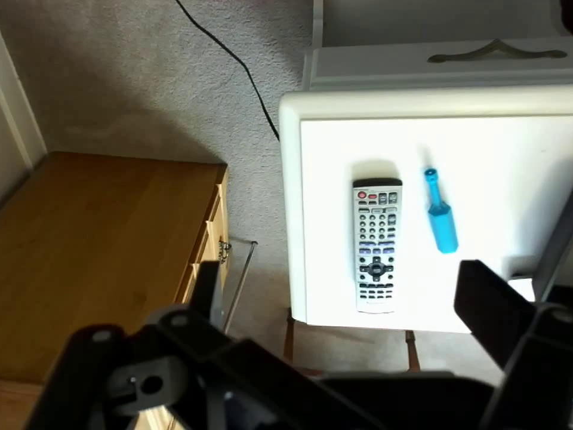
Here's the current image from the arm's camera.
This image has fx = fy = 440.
distance from camera to the remote @ (377, 251)	50.3cm.
distance from camera to the white nightstand @ (499, 143)	42.9cm.
sensor-to-surface at (362, 229) distance	48.7cm.
Euclidean distance the surface at (362, 229) to the remote @ (377, 251)	3.6cm.
Distance (the white nightstand @ (499, 143), the surface at (177, 357))	41.0cm.
the surface at (12, 76) depth	116.7cm.
the surface at (177, 357) camera depth	10.4cm.
